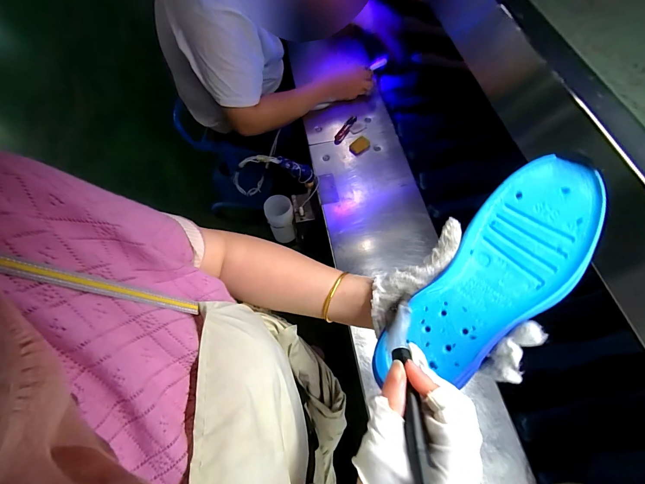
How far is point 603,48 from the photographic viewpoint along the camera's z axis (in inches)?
15.15

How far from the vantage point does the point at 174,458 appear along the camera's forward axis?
0.629ft

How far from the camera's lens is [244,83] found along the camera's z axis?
2.570 feet

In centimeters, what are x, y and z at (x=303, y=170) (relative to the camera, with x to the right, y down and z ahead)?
(-4.4, -16.4, 76.7)

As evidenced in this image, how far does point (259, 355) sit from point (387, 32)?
1.147 metres

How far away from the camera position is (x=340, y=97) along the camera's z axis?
94.3 centimetres

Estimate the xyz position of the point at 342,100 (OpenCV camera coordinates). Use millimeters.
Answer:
(58, -408, 962)

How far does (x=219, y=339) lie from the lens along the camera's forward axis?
24.5 centimetres

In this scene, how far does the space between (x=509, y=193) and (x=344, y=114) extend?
0.716 m

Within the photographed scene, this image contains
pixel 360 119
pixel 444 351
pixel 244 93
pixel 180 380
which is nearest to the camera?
pixel 180 380

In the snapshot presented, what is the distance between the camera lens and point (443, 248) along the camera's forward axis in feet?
1.042

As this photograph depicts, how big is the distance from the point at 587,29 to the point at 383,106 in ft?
2.056

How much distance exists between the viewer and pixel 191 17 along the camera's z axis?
0.705 m

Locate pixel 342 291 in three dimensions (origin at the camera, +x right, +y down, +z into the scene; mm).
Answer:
(21, 53, 364)

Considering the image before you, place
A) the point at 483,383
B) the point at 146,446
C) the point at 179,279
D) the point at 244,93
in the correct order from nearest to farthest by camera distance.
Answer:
the point at 146,446 → the point at 179,279 → the point at 483,383 → the point at 244,93

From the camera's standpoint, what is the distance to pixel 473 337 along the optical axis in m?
0.293

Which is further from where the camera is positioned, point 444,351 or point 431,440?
point 444,351

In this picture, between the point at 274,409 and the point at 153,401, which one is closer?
the point at 153,401

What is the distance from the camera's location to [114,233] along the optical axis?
0.698 ft

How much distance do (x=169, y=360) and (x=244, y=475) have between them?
0.086m

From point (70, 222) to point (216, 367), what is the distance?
0.128m

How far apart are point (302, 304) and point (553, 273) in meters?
0.243

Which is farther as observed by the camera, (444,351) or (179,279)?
(444,351)
